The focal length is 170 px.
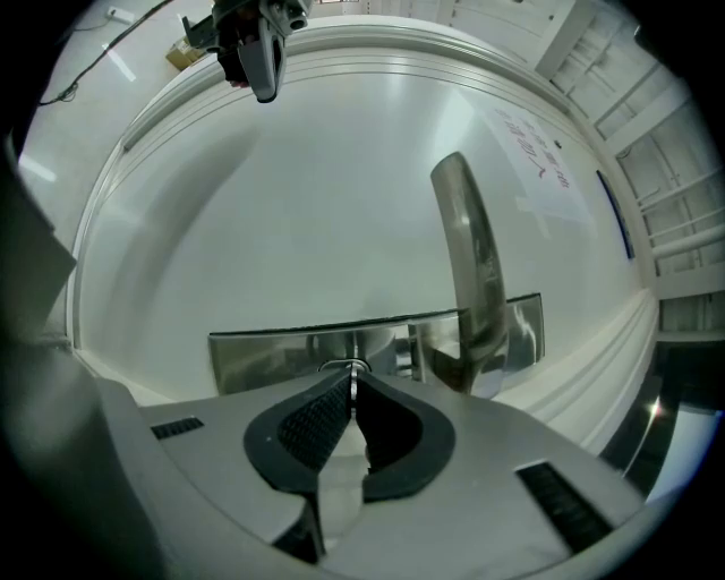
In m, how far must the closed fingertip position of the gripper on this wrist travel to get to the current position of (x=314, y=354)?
0.032

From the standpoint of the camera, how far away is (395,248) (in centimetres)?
14.3

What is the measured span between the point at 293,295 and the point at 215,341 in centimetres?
9.0

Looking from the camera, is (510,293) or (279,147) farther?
(279,147)

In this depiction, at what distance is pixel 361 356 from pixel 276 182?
18.5 cm

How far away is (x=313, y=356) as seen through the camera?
121 mm

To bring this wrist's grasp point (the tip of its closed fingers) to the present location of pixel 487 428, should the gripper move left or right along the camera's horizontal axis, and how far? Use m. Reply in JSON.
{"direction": "right", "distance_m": 0.052}

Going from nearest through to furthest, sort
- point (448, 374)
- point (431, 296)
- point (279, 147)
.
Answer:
point (448, 374) → point (431, 296) → point (279, 147)

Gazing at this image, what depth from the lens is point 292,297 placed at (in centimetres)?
13.6

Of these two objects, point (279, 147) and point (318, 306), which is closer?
point (318, 306)

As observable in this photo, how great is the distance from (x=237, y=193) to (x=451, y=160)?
203 millimetres

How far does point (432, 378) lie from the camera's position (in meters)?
0.120

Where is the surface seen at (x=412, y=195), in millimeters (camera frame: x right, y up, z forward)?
(50, 90, 150)

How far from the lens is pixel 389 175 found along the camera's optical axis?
153 millimetres

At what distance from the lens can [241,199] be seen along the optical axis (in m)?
0.148

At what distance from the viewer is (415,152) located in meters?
0.158

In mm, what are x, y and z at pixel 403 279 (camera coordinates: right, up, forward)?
(35, 7, 139)

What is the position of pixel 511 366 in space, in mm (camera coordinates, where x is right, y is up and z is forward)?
(139, -73, 121)

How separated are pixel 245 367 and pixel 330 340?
0.258 ft

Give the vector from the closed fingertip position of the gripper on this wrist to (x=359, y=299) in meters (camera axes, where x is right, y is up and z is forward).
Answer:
(0.005, 0.044, 0.030)

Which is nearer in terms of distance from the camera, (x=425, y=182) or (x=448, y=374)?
(x=448, y=374)

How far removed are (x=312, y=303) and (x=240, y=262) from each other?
81 millimetres

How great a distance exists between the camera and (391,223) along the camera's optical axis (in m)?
0.146

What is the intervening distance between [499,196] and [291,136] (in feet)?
0.846

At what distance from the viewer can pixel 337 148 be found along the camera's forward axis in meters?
0.157

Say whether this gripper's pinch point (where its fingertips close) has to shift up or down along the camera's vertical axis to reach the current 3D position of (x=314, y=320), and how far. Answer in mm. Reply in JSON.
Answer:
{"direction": "up", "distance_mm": 28}

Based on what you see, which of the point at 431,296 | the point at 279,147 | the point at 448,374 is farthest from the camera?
the point at 279,147
